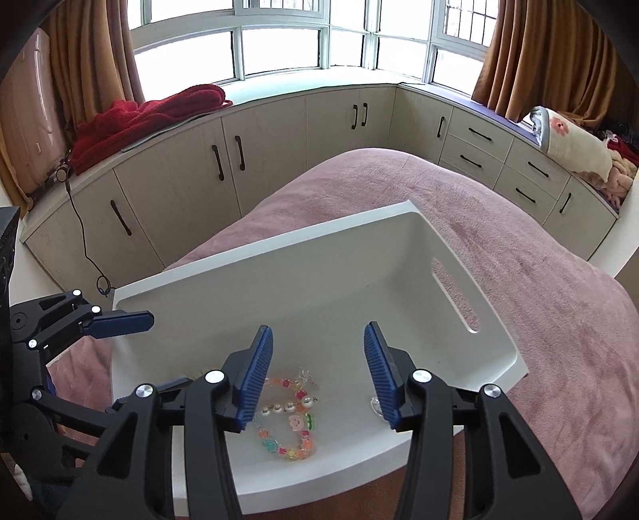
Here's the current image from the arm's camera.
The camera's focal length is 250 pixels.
Operator: Which one is farther, camera-wise: the spot at pixel (445, 309) or the spot at pixel (213, 150)? Use a full sentence.
Robot: Of the spot at pixel (445, 309) and the spot at pixel (213, 150), the more distant from the viewpoint is the spot at pixel (213, 150).
Operator: Quick one: the spot at pixel (226, 385) or the spot at pixel (351, 365), which is farther out from the camera? Use a full sentence.
Robot: In terms of distance to the camera, between the spot at pixel (351, 365) and the spot at pixel (226, 385) the larger belongs to the spot at pixel (351, 365).
Operator: is the spot at pixel (362, 65) further away than 0.7 m from cam
Robot: Yep
